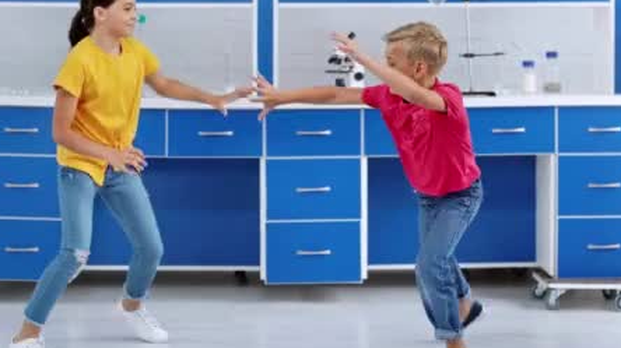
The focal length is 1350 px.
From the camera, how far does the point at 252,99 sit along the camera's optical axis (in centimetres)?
503

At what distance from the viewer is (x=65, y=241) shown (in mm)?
4200

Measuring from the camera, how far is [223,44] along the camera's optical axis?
20.0 feet

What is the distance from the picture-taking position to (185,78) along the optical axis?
6098 millimetres

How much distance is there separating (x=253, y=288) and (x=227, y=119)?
803 millimetres

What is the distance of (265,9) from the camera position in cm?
561

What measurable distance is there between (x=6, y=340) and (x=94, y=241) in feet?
3.08

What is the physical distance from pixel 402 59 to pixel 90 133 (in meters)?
1.00

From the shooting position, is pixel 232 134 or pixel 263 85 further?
pixel 232 134

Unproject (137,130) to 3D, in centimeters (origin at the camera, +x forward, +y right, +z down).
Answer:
(524, -67, -17)

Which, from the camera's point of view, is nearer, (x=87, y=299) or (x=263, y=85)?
(x=263, y=85)

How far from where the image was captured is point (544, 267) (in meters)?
5.41

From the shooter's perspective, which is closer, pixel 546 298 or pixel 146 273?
pixel 146 273

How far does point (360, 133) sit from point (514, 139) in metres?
0.60

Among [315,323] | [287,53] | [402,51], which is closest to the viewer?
[402,51]

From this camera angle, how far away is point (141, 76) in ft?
14.4

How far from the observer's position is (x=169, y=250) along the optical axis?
551cm

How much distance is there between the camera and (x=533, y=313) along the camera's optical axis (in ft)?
16.7

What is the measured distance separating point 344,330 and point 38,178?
1.38 meters

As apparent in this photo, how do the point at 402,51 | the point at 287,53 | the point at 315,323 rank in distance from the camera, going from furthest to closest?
the point at 287,53 → the point at 315,323 → the point at 402,51

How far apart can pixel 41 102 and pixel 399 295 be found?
1.63m

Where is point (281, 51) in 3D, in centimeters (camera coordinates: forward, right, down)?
(608, -13, -55)

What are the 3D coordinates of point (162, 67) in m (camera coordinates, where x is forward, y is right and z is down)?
(6.09, -0.67, -0.48)
